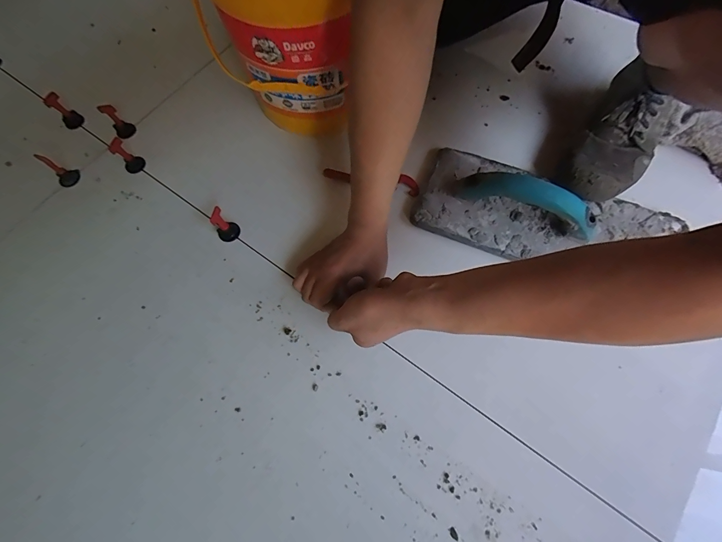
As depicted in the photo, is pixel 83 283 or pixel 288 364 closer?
pixel 288 364

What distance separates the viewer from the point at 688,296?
0.670 ft

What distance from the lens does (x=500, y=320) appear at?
10.52 inches

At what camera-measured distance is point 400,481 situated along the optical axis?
1.241ft

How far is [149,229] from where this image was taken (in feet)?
1.666

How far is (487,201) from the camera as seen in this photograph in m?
0.483

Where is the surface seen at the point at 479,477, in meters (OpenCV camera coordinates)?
(0.131, 0.228, 0.375)

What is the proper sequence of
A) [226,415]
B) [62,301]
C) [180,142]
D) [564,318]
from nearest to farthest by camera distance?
[564,318], [226,415], [62,301], [180,142]

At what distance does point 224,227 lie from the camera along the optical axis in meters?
0.472

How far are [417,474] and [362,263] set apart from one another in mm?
244

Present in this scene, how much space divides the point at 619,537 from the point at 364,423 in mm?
283

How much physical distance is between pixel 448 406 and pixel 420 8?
0.410m

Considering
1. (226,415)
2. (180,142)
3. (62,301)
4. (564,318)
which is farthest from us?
(180,142)

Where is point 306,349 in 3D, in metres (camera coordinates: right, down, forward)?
(-0.069, 0.099, 0.431)

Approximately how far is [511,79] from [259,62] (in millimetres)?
421

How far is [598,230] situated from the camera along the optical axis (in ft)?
1.510

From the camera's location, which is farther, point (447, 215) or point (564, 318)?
point (447, 215)

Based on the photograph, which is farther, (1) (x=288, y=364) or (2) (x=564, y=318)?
(1) (x=288, y=364)

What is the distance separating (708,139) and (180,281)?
78.0 centimetres

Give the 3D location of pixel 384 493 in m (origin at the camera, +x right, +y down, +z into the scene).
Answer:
(0.026, 0.245, 0.374)

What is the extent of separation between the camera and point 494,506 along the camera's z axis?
1.199 feet

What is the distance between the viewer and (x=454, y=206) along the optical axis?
0.481 m

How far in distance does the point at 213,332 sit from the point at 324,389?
16.5 cm
